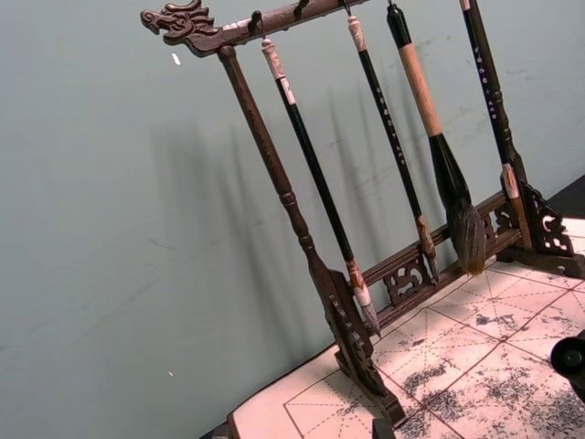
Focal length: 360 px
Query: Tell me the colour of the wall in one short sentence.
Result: The wall is a pale blue-green.
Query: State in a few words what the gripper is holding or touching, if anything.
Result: Nothing that can be seen.
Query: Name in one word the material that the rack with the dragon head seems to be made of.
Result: Wood
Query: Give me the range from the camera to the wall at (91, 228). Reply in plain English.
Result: Estimated at 0.384 meters.
